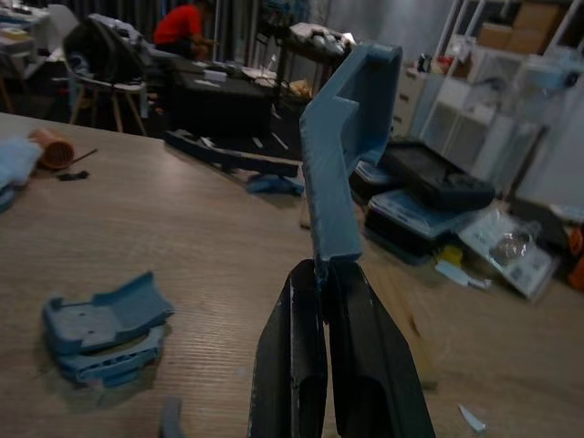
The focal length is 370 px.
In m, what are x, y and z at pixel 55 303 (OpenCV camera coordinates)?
(-0.162, 0.062, 0.254)

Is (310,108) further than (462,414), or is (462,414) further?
(462,414)

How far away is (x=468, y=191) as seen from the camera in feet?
1.439

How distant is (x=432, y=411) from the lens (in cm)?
26.2

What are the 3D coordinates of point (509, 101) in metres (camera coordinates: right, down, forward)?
(0.309, -0.158, 0.521)

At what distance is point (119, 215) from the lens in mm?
398

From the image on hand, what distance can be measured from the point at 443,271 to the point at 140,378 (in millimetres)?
333

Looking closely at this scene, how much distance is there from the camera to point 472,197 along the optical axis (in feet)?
1.444

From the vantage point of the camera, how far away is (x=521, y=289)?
1.343 feet

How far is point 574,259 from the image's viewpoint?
0.473m

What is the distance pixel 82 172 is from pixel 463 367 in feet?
1.531

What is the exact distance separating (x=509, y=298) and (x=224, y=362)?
0.322 metres

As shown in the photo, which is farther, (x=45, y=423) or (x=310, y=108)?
(x=45, y=423)

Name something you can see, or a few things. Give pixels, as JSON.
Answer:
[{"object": "blue plastic bracket", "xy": [343, 155]}]

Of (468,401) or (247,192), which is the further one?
(247,192)

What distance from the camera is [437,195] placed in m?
0.434

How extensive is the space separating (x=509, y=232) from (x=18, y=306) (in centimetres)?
53.6

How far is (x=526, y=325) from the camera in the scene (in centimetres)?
36.9
